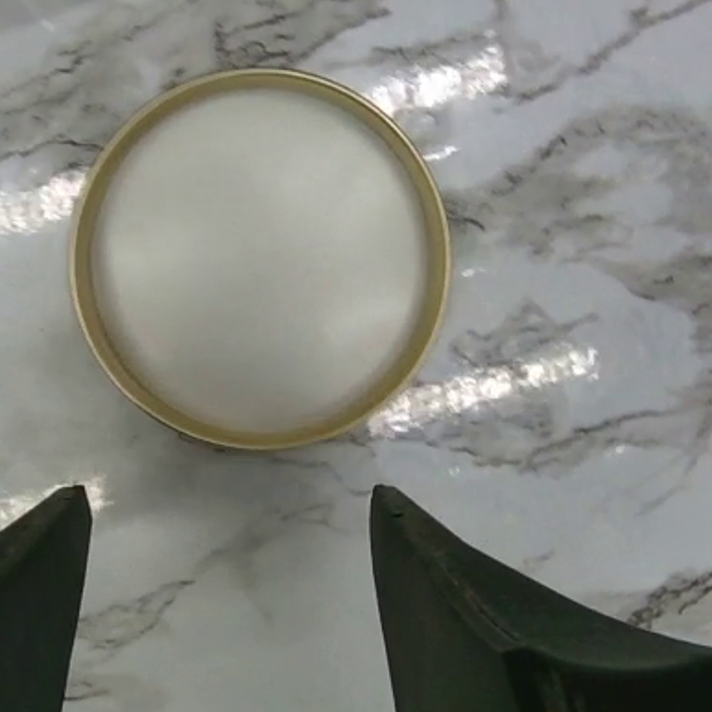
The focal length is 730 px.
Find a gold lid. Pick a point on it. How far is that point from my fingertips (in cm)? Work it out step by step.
Where the fingertips would meet: at (229, 509), depth: about 14.9 cm
Gold lid: at (248, 78), depth: about 16.2 cm
Ahead = object depth - fingertip depth = 16.2 - 14.9 = 1.3 cm
Right of the fingertips: about 0.3 cm
Down from the fingertips: about -9.5 cm
Distance = sqrt(ahead^2 + right^2 + down^2) = sqrt(1.3^2 + 0.3^2 + (-9.5)^2) = 9.6 cm
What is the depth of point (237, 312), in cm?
17.6
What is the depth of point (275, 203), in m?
0.170
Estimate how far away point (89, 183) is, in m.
0.162
